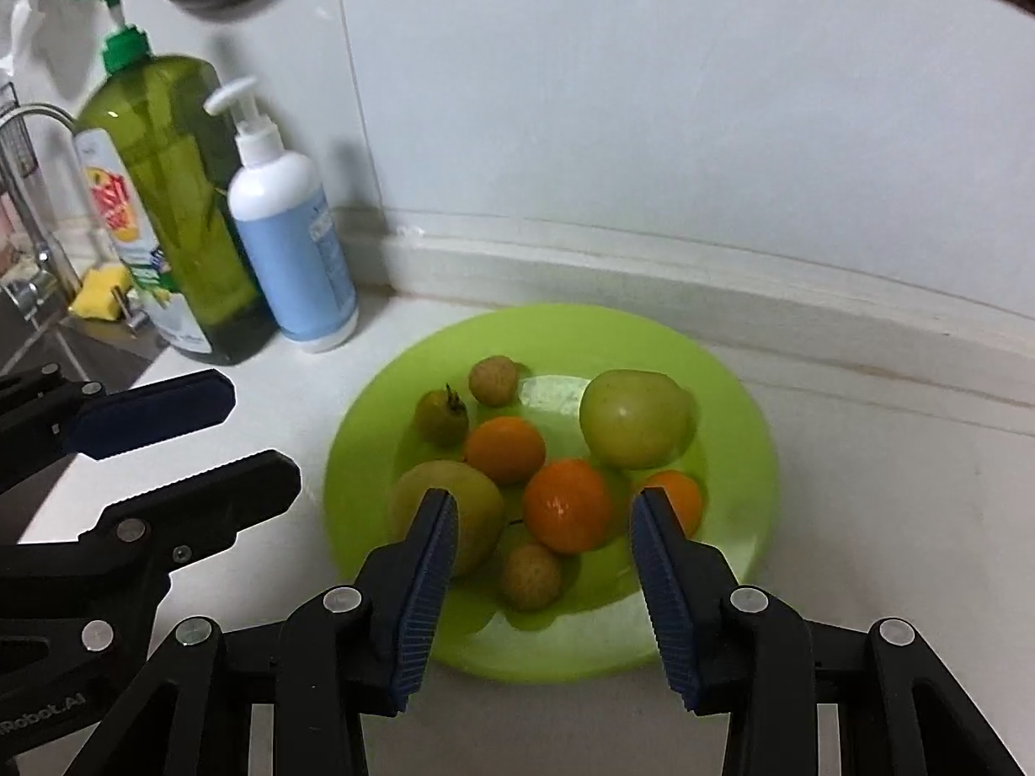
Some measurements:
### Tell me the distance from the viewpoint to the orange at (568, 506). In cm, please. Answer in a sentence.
The camera sees the orange at (568, 506) at a depth of 20.1 centimetres.

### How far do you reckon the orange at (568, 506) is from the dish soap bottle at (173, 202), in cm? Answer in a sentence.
The segment joining the orange at (568, 506) and the dish soap bottle at (173, 202) has a length of 28.1 centimetres.

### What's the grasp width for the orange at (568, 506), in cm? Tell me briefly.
The true width of the orange at (568, 506) is 3.7 centimetres.

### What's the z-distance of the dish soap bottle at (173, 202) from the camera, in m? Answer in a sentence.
The dish soap bottle at (173, 202) appears at a camera distance of 0.243 metres.

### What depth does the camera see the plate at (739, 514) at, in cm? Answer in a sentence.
From where the picture was taken, the plate at (739, 514) is about 21.4 centimetres away.

